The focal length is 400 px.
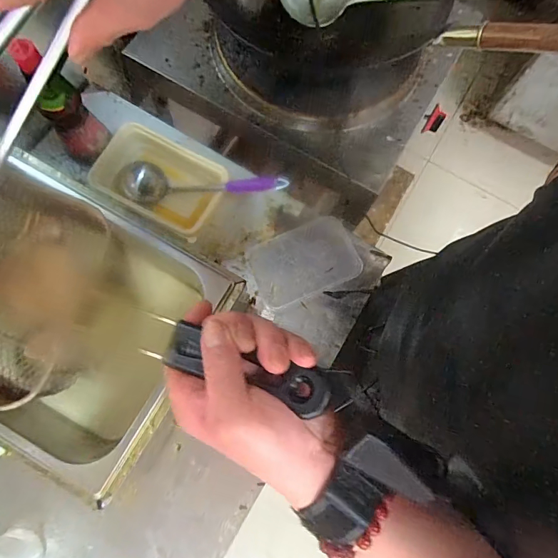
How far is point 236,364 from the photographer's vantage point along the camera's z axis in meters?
0.25

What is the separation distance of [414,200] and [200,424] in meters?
1.45

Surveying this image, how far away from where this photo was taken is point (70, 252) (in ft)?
1.43

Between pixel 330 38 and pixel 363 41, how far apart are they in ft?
0.20

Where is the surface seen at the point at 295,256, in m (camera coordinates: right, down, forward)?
(0.026, -0.036, 0.632)

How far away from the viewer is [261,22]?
70.8cm

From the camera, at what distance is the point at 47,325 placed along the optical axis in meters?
0.43

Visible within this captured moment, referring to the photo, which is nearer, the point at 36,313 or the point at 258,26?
the point at 36,313

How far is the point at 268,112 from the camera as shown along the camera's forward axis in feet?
2.25

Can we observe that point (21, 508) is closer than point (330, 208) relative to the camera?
Yes

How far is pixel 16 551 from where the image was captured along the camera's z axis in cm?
48.7

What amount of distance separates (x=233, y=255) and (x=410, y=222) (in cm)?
103.8

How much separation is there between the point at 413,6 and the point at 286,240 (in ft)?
1.43

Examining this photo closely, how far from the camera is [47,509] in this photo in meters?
0.54

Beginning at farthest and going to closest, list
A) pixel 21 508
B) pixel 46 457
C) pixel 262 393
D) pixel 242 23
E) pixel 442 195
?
pixel 442 195
pixel 242 23
pixel 21 508
pixel 46 457
pixel 262 393

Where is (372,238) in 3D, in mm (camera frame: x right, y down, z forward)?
(331, -143, 1411)

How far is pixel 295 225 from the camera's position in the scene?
64.9 centimetres

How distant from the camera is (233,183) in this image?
0.57m

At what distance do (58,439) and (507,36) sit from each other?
72.9cm

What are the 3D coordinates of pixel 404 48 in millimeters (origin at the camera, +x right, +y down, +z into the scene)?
(225, -412, 709)

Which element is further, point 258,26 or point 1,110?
point 258,26

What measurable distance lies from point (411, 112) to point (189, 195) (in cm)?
41.6

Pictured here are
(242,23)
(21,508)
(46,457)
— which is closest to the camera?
(46,457)
